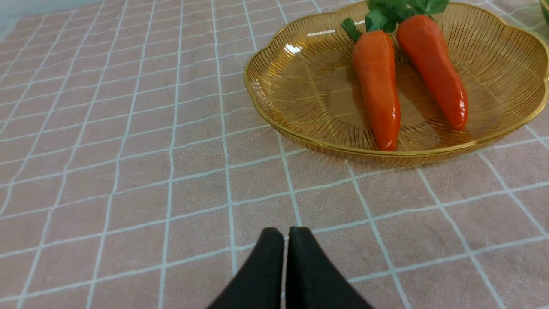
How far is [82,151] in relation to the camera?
36.8 centimetres

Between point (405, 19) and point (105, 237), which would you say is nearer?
point (105, 237)

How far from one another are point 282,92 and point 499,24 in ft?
0.666

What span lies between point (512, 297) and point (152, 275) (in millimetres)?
216

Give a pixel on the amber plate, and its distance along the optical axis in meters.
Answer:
(300, 85), 0.385 meters

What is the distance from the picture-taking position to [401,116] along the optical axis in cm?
33.0

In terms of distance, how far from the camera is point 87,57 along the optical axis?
518 millimetres

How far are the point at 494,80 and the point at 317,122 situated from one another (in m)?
0.156

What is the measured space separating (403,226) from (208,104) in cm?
22.8

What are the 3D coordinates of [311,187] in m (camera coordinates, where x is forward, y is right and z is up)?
(0.291, 0.026, -0.021)

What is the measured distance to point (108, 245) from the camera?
28.0cm

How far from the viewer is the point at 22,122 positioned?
0.424 m

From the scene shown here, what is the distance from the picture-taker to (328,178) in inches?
11.62

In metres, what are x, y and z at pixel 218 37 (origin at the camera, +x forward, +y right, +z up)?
(0.504, -0.074, 0.159)

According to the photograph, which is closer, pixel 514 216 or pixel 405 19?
pixel 514 216

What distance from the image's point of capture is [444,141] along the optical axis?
0.988 feet

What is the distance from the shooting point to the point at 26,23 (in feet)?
2.154

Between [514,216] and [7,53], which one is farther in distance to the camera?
[7,53]
